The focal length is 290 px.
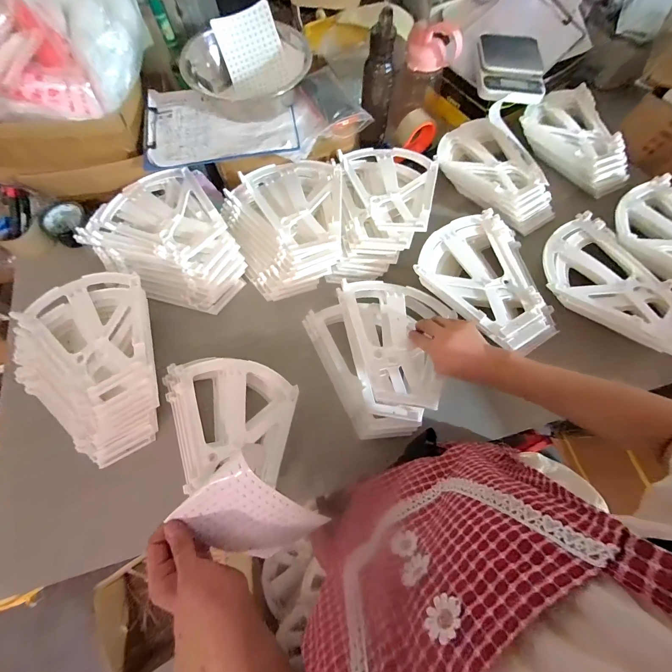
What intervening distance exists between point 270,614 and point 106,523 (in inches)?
31.28

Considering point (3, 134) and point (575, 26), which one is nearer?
point (3, 134)

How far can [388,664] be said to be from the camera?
0.662 ft

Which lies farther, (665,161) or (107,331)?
(665,161)

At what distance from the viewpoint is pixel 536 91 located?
66.7 centimetres

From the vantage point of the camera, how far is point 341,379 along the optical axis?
52.9 centimetres

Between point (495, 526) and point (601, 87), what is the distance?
1.300 metres

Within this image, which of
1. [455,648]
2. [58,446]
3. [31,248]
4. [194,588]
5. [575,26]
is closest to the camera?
[455,648]

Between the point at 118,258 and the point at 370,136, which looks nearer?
the point at 118,258

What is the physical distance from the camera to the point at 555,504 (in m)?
0.224

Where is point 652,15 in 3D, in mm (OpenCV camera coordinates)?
(840, -849, 764)

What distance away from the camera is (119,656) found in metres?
0.791

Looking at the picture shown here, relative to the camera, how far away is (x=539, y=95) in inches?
25.92

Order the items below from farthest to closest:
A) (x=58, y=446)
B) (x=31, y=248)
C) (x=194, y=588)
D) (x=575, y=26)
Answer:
(x=575, y=26) > (x=31, y=248) > (x=58, y=446) > (x=194, y=588)

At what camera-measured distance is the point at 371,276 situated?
0.605 meters

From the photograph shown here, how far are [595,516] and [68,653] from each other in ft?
6.017

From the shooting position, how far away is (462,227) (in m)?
0.599

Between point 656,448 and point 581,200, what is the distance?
0.627m

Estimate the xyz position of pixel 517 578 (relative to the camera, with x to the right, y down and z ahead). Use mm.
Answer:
(121, 162, 193)

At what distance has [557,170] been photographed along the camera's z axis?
2.344ft

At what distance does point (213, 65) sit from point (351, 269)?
1.660 ft

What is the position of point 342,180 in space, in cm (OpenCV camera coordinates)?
(1.4, -33.5, 62.0)

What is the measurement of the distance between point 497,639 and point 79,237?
0.848 metres
